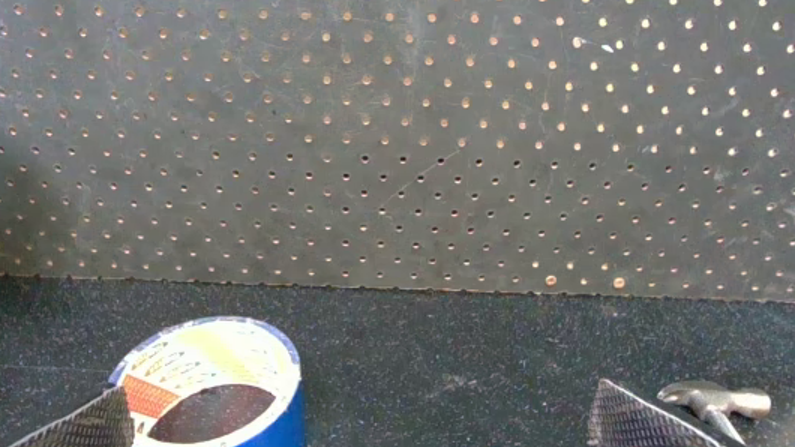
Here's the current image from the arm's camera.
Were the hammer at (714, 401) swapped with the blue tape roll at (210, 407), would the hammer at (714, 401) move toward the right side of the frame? No.
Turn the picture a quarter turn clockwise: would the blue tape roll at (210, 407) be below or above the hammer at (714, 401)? Above.
